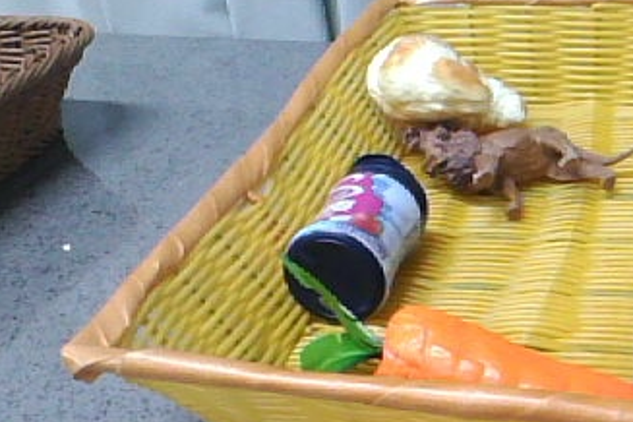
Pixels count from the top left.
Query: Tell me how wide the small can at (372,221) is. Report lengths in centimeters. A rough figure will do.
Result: I'd put it at 4 cm.
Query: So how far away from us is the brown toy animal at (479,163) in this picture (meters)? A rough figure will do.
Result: Estimated at 0.49 m.
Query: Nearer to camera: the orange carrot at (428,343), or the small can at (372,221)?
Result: The closer one is the orange carrot.
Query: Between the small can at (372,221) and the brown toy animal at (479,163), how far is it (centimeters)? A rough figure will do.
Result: They're about 10 cm apart.
